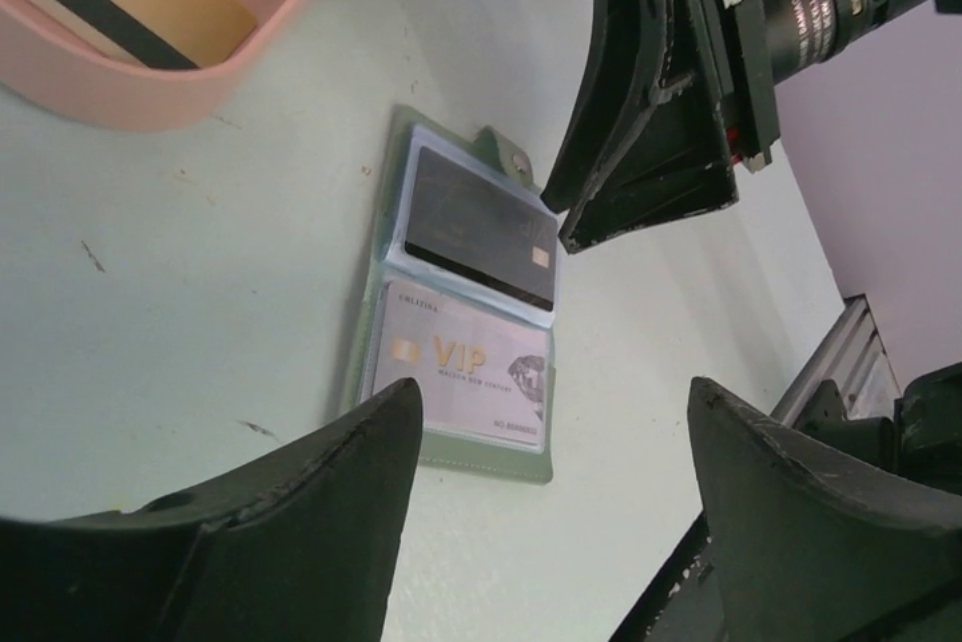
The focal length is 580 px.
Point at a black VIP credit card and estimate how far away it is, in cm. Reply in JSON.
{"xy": [480, 233], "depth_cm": 26.4}
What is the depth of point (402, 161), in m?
0.25
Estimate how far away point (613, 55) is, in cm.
24.7
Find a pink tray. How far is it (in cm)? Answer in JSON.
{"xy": [106, 92], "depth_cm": 15.9}
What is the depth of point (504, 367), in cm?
26.1
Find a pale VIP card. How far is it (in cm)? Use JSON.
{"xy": [472, 355], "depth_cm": 25.1}
